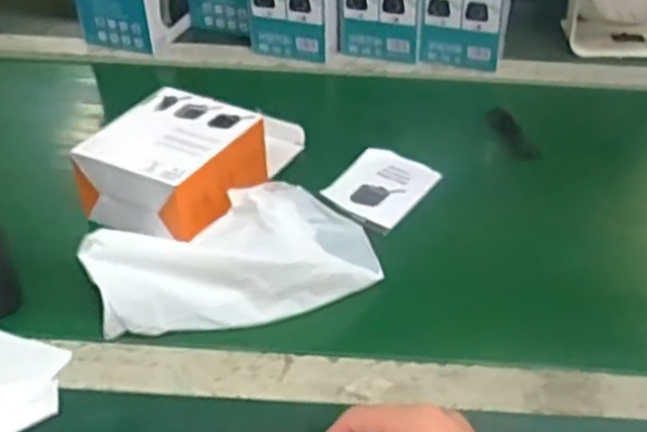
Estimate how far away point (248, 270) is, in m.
0.49
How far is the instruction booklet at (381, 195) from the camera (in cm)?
63.9
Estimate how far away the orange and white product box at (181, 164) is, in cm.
59.0
